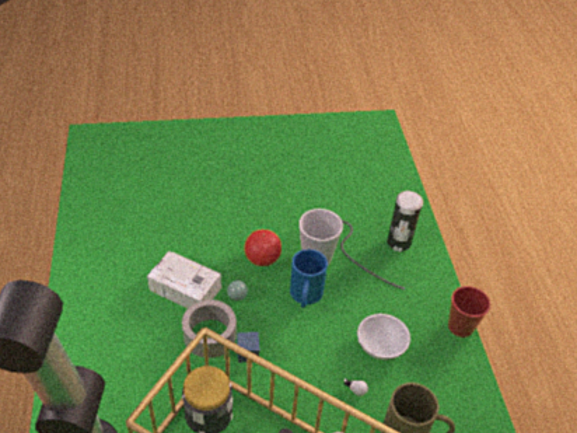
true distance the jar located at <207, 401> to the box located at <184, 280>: 0.30 m.
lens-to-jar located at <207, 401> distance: 1.10 m.
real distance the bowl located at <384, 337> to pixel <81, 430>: 0.60 m.
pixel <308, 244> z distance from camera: 1.38 m.
